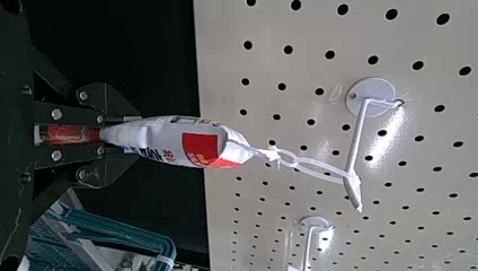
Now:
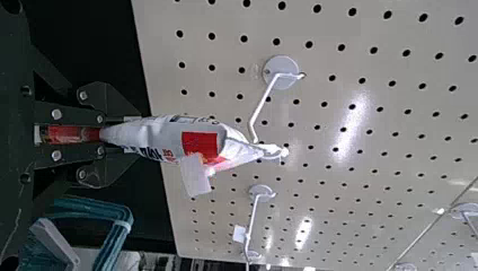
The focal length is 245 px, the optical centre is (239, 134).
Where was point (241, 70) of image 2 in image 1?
[319, 92]
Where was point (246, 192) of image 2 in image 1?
[297, 222]
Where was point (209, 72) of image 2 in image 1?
[277, 92]
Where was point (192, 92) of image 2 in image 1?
[252, 113]
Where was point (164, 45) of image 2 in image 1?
[227, 58]
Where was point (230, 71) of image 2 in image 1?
[304, 92]
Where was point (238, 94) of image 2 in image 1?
[309, 119]
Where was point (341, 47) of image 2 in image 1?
[463, 71]
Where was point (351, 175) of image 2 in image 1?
[433, 219]
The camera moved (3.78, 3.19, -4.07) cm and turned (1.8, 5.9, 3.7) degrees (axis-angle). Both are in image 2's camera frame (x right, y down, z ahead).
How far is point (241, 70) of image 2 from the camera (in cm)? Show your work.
In image 1: (319, 92)
Lens distortion: small
Without the rotation = (319, 92) rotated by (-1.8, -5.9, -3.7) degrees = (289, 97)
Disparity in x = 289 - 241 = 48 px
Pixels from centre = 289 - 239 = 50 px
Depth = (focal length × move right - pixels from centre × move ahead) / disparity = (245 × 3.78 - 50 × (-4.07)) / 48 = (926.1 - (-203.5)) / 48 = 1129.6 / 48 = 23.5 cm
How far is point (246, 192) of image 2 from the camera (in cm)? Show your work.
In image 1: (297, 222)
Lens distortion: small
Without the rotation = (297, 222) rotated by (-1.8, -5.9, -3.7) degrees = (277, 226)
Disparity in y = 226 - 192 = 34 px
Pixels from centre = 226 - 134 = 92 px
Depth = (focal length × move down - pixels from centre × move ahead) / disparity = (245 × 3.19 - 92 × (-4.07)) / 34 = (781.55 - (-374.44)) / 34 = 1155.99 / 34 = 34.0 cm
